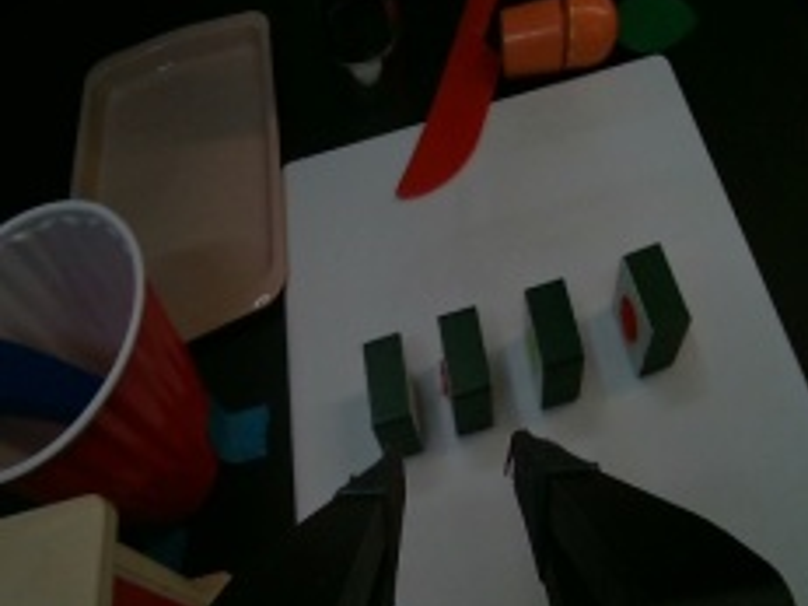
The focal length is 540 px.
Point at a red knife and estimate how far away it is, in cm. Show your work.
Location: (456, 120)
Edges: (446, 69), (496, 86)
Size in pixels = √((496 − 446)² + (86 − 69)²) = 53 px
Physical size ≈ 3.3 cm
Distance = focal length × physical size / size in pixels = 540 × 3.3 / 53 = 33.6 cm
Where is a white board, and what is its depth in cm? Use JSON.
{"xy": [568, 180], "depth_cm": 28.8}
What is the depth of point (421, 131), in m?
0.313
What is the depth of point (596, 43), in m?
0.299
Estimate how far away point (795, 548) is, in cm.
21.0
